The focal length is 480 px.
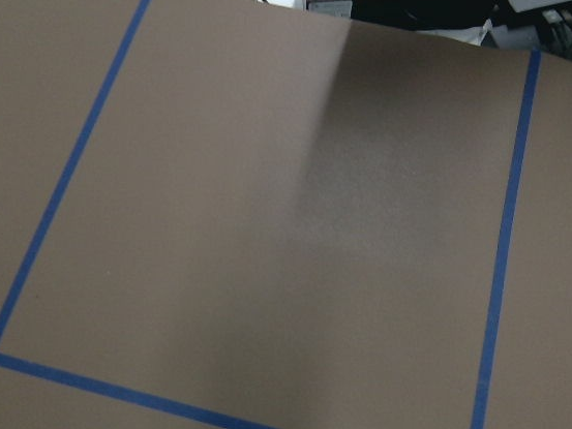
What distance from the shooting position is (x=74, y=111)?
46.7cm

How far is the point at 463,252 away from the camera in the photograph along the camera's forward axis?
0.417m

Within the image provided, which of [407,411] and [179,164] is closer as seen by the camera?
[407,411]

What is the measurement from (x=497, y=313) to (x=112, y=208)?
35.2 centimetres

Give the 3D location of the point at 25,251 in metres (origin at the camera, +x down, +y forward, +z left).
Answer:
(0.033, 0.429, 0.230)

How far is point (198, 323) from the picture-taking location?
16.06 inches

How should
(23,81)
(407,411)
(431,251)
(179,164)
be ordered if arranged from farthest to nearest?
1. (23,81)
2. (179,164)
3. (431,251)
4. (407,411)

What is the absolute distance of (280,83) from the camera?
18.48 inches

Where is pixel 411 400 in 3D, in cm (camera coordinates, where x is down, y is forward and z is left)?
(15.2, 38.5, -10.2)

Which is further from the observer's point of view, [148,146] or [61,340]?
[148,146]

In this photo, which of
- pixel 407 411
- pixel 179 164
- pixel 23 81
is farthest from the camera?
pixel 23 81

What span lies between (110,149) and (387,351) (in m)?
0.312

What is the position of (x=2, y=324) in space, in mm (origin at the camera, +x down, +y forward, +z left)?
(93, 412, 240)

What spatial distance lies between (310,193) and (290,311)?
108 millimetres

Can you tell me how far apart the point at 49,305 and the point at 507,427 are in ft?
1.292

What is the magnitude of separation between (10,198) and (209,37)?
244 mm

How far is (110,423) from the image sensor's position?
38.8cm

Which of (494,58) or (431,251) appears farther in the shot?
(494,58)

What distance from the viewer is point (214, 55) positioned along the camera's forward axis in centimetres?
48.1

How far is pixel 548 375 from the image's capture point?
38.6 cm

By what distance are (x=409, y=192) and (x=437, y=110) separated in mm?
90

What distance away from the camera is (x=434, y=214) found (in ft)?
1.404

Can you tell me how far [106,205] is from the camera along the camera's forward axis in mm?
439
